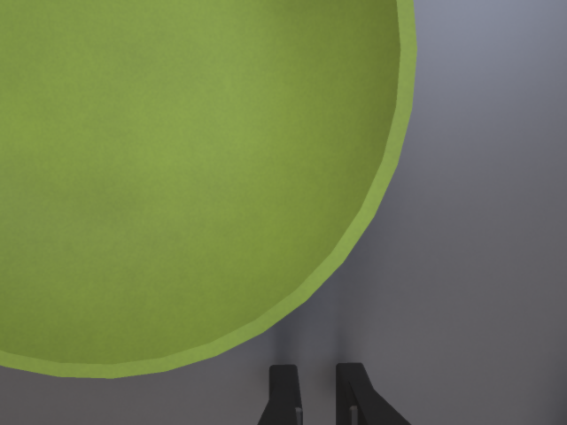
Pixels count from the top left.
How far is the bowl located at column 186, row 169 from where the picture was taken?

11.1 cm

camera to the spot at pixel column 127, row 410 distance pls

12.5 cm

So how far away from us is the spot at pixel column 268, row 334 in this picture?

12.3 cm

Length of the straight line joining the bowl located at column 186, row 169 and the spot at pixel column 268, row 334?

4.7 cm

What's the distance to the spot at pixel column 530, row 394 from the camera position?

12.7 cm

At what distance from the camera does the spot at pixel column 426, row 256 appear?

12.0 cm

